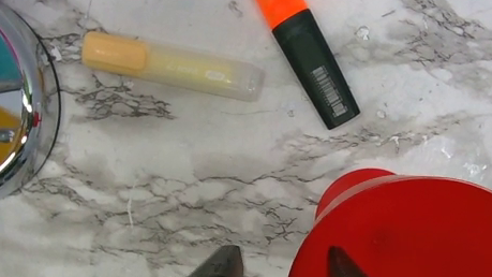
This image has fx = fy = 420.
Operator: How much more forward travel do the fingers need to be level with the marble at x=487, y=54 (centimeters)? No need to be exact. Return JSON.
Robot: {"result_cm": 17}
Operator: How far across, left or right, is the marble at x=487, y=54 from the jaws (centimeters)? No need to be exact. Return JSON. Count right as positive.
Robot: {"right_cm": 13}
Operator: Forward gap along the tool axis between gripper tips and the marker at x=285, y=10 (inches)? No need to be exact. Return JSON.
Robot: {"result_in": 7}
